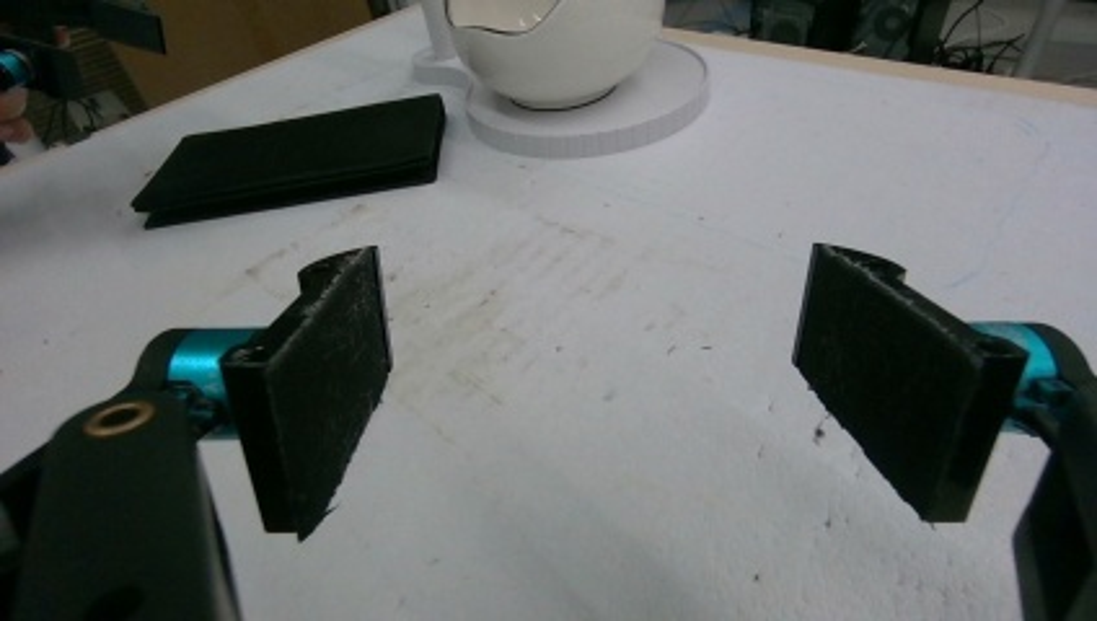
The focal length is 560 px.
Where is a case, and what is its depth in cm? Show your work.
Location: (296, 156)
Edges: (145, 186), (441, 136)
Apparent size = sqrt((441 - 145)^2 + (186 - 136)^2) = 300 px
Actual size ≈ 18.9 cm
Distance = focal length * actual size / apparent size = 560 * 18.9 / 300 = 35.3 cm
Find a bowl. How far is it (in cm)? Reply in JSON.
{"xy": [557, 42], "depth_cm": 30.3}
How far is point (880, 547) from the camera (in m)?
0.157
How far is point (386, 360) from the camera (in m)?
0.116
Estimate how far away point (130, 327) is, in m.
0.275
